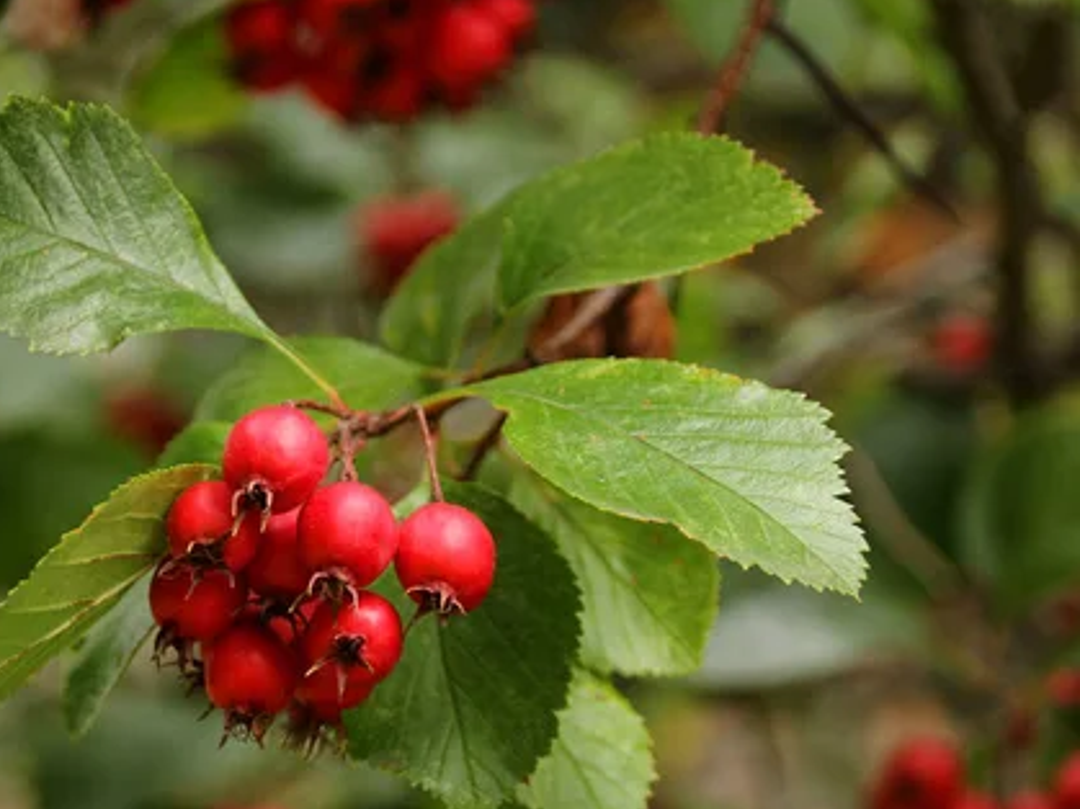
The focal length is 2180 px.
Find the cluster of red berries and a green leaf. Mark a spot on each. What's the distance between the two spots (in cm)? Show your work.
Cluster of red berries: at (300, 578), depth ≈ 26.6 cm
Green leaf: at (692, 459), depth ≈ 25.9 cm
Difference across the image ≈ 4.9 cm
Depth difference = 26.6 - 25.9 = 0.7 cm
Total distance = sqrt(difference across the image^2 + depth difference^2) = sqrt(4.9^2 + 0.7^2) = 4.9 cm
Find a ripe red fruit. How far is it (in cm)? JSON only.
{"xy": [444, 557], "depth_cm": 26.0}
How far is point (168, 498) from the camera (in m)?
0.267
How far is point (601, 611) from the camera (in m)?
0.308
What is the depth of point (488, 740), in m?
0.273
